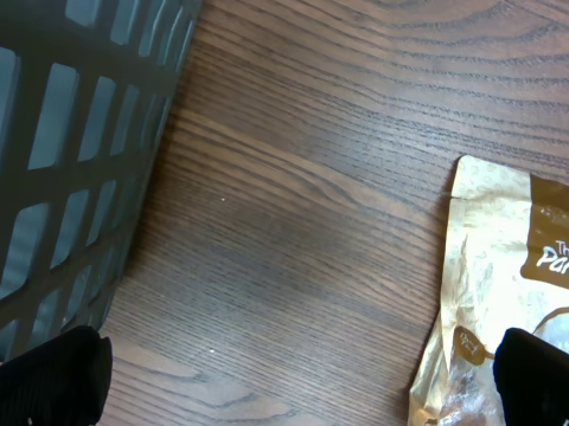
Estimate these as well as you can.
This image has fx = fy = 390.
The left-right offset of the packet near (555, 265) with respect to the end effector is 15.9 cm to the right.
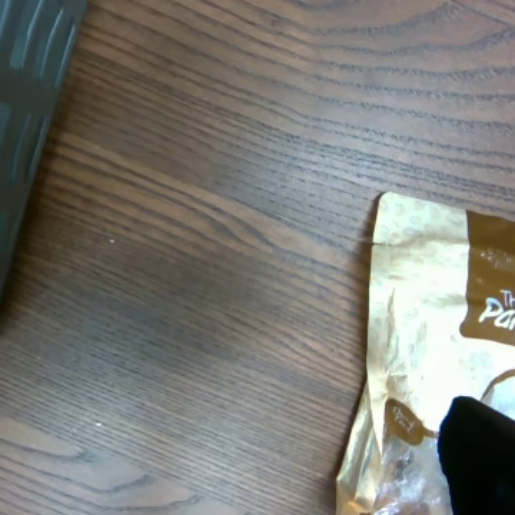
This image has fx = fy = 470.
The left-right offset of the packet near (509, 299) with respect to the end effector is 15.7 cm to the right.
